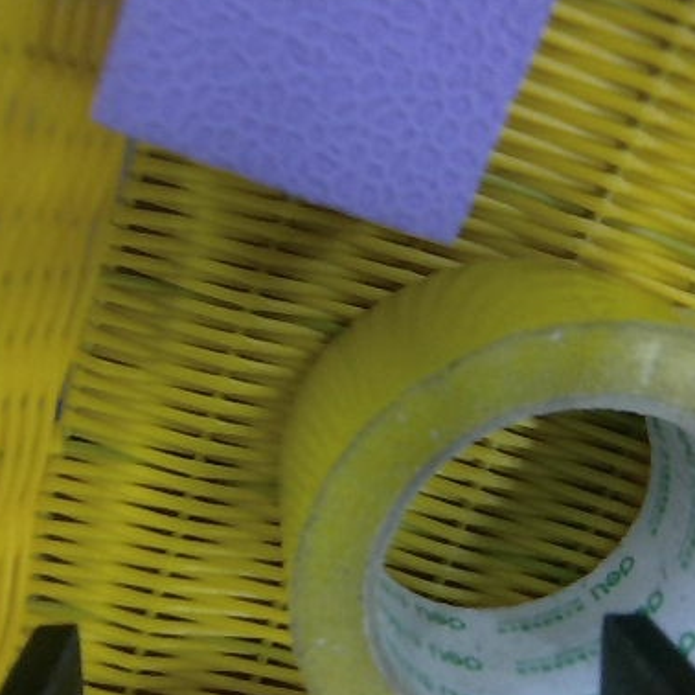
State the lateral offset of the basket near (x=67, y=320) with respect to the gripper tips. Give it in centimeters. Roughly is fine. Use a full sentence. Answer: The TCP must translate sideways to align with the basket near (x=67, y=320), by 6 cm left.
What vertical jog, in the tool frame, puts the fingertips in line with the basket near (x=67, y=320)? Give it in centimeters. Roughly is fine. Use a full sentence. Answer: The TCP, moving up or down in gripper coordinates to center on the basket near (x=67, y=320), needs to go 6 cm up.
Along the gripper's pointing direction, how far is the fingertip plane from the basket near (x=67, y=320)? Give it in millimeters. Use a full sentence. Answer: The along-axis distance from the fingertips to the basket near (x=67, y=320) works out to 37 mm.
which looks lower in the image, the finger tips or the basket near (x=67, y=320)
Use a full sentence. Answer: In the image, the finger tips appear lower than the basket near (x=67, y=320).
